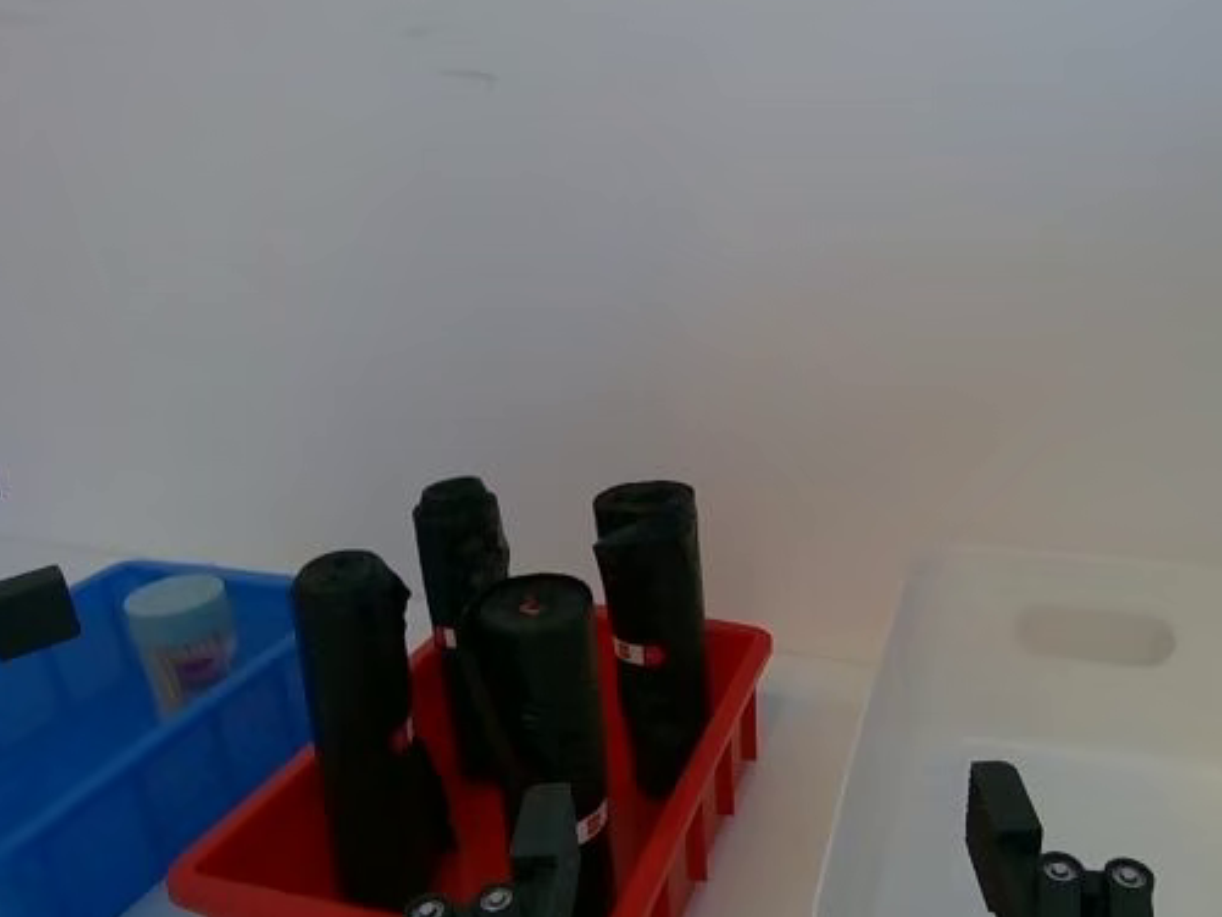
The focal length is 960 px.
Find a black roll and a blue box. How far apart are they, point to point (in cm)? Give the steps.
Black roll: pixel (647, 525), depth ≈ 42.4 cm
Blue box: pixel (96, 788), depth ≈ 39.5 cm
Offset across the image ≈ 25.1 cm
Depth offset = 42.4 - 39.5 = 2.9 cm
Distance = √(offset across the image² + depth offset²) = √(25.1² + 2.9²) = 25.3 cm
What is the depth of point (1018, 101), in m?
0.463
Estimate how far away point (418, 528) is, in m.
0.451
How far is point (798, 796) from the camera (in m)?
0.494
